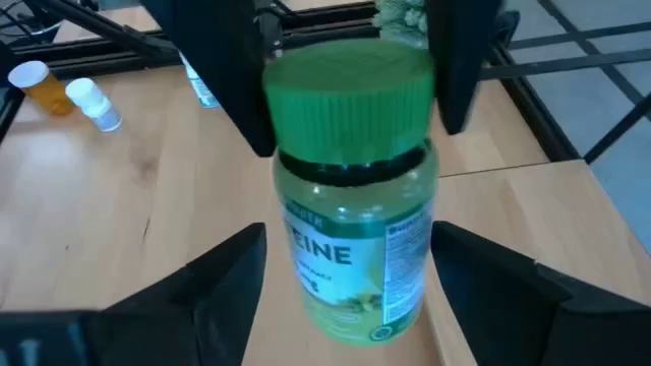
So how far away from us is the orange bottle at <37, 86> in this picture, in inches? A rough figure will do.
about 17 inches

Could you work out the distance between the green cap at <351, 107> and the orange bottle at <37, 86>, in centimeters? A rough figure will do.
about 55 centimeters

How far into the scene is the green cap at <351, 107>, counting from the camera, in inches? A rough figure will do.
about 3 inches

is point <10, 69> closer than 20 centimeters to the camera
nope

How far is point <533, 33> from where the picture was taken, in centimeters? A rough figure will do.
about 173 centimeters

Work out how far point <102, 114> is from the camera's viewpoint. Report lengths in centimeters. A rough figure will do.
about 43 centimeters

